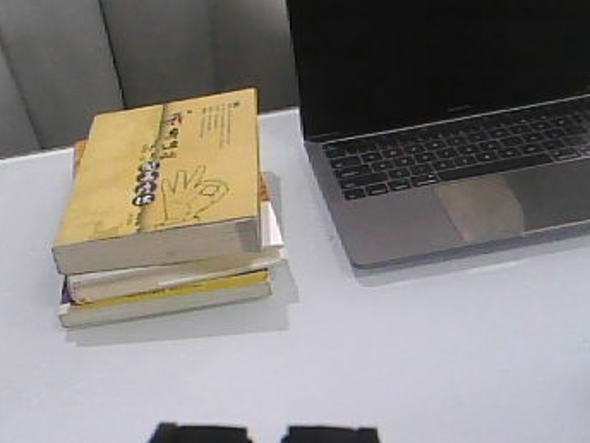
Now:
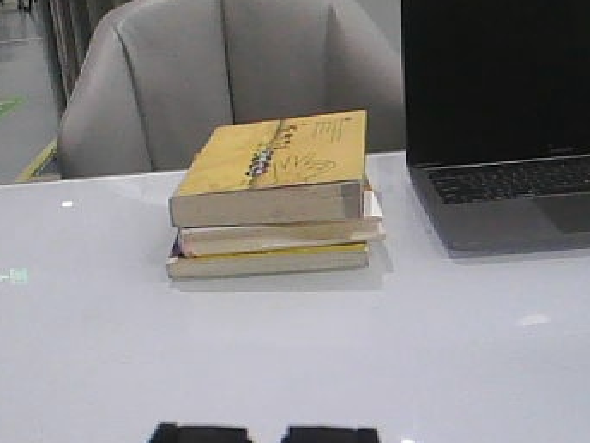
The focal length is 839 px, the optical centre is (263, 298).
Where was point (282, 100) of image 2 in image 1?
[163, 29]
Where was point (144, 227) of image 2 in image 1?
[30, 245]
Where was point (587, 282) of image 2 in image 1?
[492, 306]
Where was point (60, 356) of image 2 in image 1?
out of view
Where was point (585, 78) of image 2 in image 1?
[482, 31]
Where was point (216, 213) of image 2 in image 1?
[105, 258]
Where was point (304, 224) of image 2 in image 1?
[201, 260]
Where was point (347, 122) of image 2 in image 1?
[236, 110]
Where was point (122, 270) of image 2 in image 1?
[11, 315]
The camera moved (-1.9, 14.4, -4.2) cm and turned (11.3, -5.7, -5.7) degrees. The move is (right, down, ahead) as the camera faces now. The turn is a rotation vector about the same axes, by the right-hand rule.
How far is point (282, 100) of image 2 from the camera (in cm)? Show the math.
In image 1: (163, 29)
Lens distortion: small
Without the rotation = (163, 29) rotated by (-11.3, 5.7, 5.7) degrees = (267, 200)
Shift in y = 200 - 100 = 100 px
Pixels from centre = 200 - 298 = -98 px
Depth = (focal length · move down - pixels from centre · move ahead) / shift = (839 · 14.4 - (-98) · (-4.2)) / 100 = (12081.6 - 411.6) / 100 = 11670 / 100 = 116.7 cm
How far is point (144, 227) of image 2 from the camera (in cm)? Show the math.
In image 1: (30, 245)
Lens distortion: small
Without the rotation = (30, 245) rotated by (-11.3, 5.7, 5.7) degrees = (115, 392)
Shift in y = 392 - 227 = 165 px
Pixels from centre = 392 - 298 = 94 px
Depth = (focal length · move down - pixels from centre · move ahead) / shift = (839 · 14.4 - 94 · (-4.2)) / 165 = (12081.6 - (-394.8)) / 165 = 12476.4 / 165 = 75.6 cm
